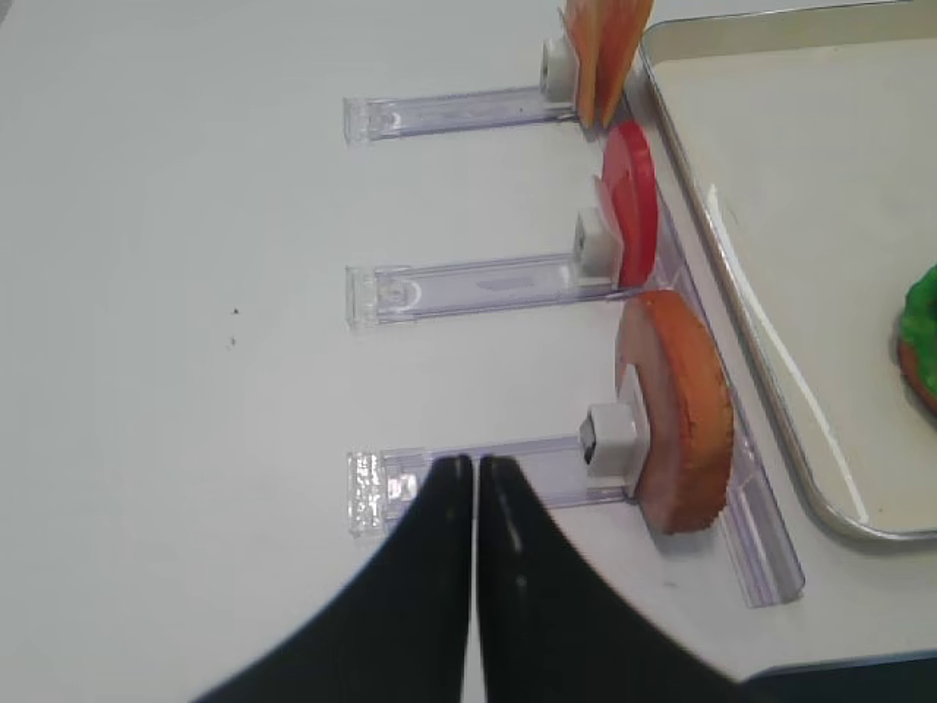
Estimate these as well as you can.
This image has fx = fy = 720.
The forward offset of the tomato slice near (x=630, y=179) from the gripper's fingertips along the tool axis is 23.6 centimetres.
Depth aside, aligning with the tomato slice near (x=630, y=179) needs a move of 7.7 centimetres to the right and 0.8 centimetres up.
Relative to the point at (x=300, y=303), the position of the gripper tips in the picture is lower.
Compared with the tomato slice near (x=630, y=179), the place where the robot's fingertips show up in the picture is lower.
